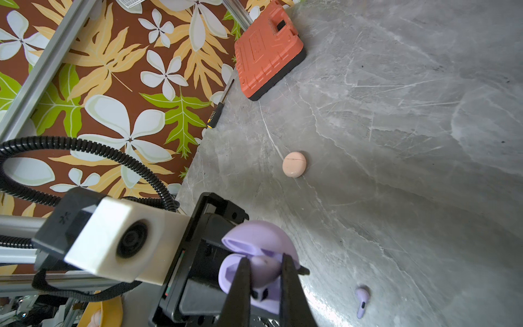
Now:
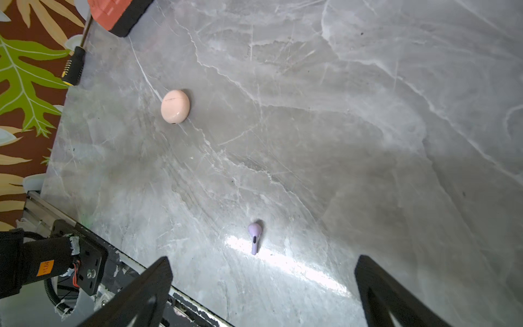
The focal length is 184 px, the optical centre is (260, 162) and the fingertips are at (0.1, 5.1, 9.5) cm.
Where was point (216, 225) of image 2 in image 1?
[321, 275]
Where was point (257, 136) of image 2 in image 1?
[370, 209]
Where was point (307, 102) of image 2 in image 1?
[430, 192]
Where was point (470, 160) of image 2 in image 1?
out of view
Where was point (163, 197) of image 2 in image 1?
[273, 233]
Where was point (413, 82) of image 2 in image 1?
out of view
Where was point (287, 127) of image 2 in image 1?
[404, 209]
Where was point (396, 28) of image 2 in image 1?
out of view
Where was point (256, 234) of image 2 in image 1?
[365, 300]
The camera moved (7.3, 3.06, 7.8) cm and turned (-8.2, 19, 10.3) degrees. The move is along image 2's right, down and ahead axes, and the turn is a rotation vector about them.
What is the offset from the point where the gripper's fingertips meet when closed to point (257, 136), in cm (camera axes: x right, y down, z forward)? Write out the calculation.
Same point in image 1: (370, 209)
Lens distortion: small
With the camera's turn undone = (370, 209) rotated by (8.2, -19, -10.3) degrees = (301, 165)
Parallax in x = 301 − 257 = 44 px
Pixels from centre = 301 − 260 = 41 px
Depth = (focal length × move right − pixels from centre × move ahead) ÷ parallax = (184 × 7.3 − 41 × 7.8) ÷ 44 = (1343.2 − 319.8) ÷ 44 = 1023.4 ÷ 44 = 23.3 cm
Right of the camera ≈ -0.3 cm
Down from the camera ≈ -3.1 cm
From the fingertips = (right, down, depth) − fingertips = (-0.3, -3.1, 23.3) − (0.1, 5.1, 9.5) = (-0.4, -8.2, 13.8) cm
Would the fingertips close on that exact spot? no
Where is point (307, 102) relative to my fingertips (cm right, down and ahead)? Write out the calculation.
Same point in image 1: (430, 192)
Lens distortion: small, but non-square pixels can throw off triangulation
Depth ≈ 21.1 cm
Right of the camera ≈ 5.4 cm
Down from the camera ≈ -6.5 cm
From the fingertips = (right, down, depth) − fingertips = (5.4, -6.5, 21.1) − (0.1, 5.1, 9.5) = (5.3, -11.6, 11.6) cm
Would the fingertips close on that exact spot? no
